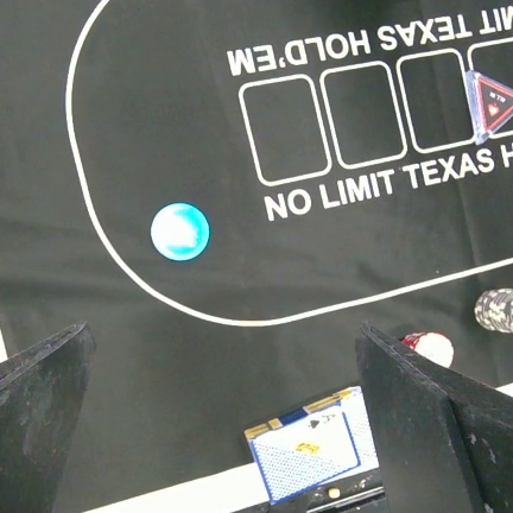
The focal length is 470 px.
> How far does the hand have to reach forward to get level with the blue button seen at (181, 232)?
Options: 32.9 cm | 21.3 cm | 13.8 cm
21.3 cm
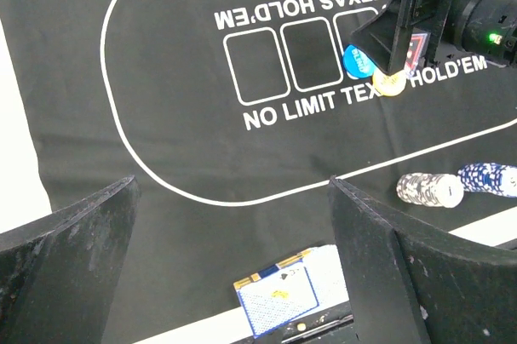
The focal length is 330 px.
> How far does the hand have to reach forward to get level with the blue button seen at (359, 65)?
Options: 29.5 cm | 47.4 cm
29.5 cm
